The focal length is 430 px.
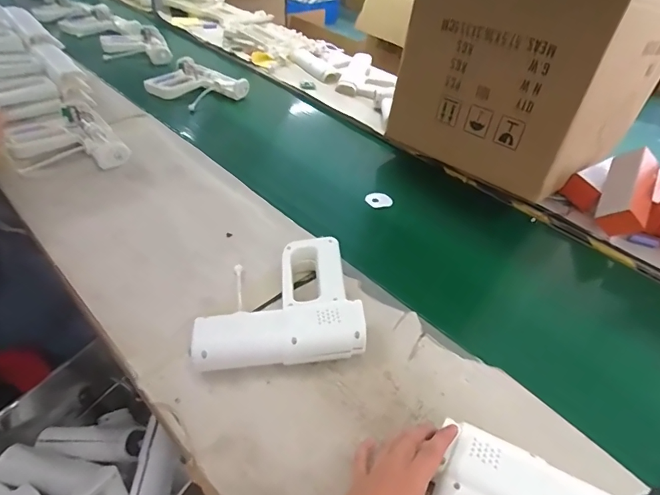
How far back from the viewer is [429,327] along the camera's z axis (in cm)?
59.7

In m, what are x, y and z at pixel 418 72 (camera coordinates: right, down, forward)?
(0.179, -0.356, 0.872)

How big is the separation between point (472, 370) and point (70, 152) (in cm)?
83.5

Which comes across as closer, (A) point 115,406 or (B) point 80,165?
(B) point 80,165

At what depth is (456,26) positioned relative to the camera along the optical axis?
30.92 inches

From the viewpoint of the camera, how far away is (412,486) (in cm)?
38.0

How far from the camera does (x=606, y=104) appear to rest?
77.8 centimetres

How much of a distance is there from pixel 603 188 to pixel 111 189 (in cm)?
96.6

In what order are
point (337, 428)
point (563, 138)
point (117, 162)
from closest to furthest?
point (337, 428)
point (563, 138)
point (117, 162)

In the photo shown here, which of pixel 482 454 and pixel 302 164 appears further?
pixel 302 164

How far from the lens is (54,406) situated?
3.048 ft

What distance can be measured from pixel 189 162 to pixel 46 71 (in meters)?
0.584

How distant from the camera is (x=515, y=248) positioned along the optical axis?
874mm

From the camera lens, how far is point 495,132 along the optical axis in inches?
31.55

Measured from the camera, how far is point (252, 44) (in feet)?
4.810

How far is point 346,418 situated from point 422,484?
13.1 centimetres

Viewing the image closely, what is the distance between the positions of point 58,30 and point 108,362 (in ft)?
4.845

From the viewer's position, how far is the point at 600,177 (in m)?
0.871

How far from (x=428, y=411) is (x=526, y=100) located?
1.826ft

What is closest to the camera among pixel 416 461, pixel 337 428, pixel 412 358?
pixel 416 461

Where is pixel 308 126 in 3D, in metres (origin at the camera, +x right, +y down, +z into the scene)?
(-0.069, -0.387, 1.373)

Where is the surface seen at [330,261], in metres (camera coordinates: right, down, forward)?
(0.000, 0.020, 0.596)
